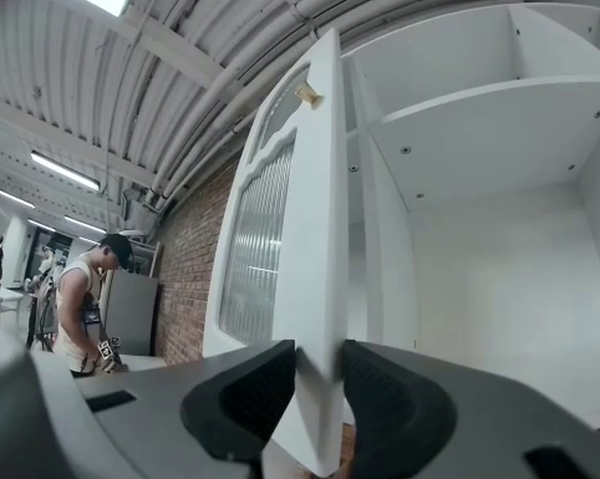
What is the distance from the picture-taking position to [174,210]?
2529 mm

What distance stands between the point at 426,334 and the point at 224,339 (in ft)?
1.11

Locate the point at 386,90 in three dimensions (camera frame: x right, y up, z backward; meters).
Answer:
(0.207, 0.379, -0.377)

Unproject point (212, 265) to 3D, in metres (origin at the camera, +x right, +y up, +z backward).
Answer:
(-0.535, -0.154, -1.098)

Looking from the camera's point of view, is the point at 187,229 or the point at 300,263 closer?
the point at 300,263

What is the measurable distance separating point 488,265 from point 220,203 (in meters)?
1.45

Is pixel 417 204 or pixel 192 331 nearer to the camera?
pixel 417 204

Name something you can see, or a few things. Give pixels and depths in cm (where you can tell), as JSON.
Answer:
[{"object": "white cabinet", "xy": [513, 183]}, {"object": "small brass knob", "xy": [310, 95], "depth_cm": 16.4}]

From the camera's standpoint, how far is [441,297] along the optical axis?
0.925 feet

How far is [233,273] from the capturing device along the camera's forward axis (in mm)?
259

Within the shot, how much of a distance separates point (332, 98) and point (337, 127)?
0.04 meters

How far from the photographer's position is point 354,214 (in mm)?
415

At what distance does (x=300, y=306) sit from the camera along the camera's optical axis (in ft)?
0.39

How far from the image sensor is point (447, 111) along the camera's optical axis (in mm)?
160

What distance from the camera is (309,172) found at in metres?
0.15

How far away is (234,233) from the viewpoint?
0.30 metres

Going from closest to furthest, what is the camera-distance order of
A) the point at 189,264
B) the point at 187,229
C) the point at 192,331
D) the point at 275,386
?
1. the point at 275,386
2. the point at 192,331
3. the point at 189,264
4. the point at 187,229

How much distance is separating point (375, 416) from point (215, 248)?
1.21 meters
